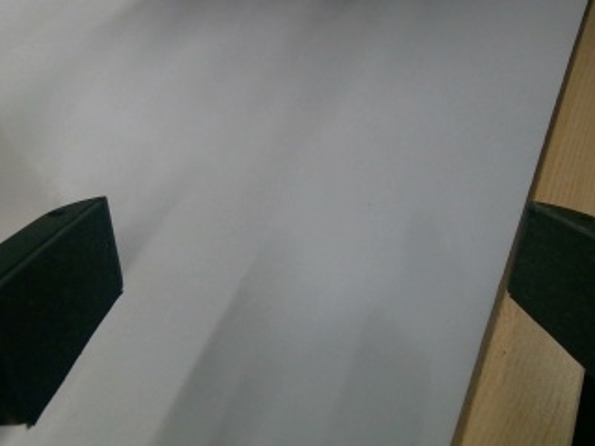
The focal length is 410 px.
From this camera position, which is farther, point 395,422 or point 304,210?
point 304,210

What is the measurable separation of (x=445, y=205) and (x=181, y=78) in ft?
0.451

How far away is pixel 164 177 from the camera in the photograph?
16.6 centimetres

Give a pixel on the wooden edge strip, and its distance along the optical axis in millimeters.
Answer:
(525, 357), 123 millimeters

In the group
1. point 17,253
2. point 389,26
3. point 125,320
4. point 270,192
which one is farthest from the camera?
point 389,26

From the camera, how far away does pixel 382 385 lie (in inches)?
4.68

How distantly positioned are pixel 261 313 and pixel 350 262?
0.115 ft

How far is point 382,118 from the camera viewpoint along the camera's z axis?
0.174 m

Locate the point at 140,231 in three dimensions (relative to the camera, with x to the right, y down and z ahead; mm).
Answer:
(-60, 3, 153)

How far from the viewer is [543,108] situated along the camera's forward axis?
0.170 metres

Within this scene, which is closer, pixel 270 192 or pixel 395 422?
pixel 395 422

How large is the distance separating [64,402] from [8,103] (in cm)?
15.7

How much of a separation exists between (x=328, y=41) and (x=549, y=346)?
0.535 ft

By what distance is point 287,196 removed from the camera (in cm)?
15.7

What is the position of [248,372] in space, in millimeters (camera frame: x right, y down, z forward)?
(-15, 46, 124)

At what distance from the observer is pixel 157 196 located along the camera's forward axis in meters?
0.161

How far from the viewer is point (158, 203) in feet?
0.523

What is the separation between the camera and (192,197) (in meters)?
0.159
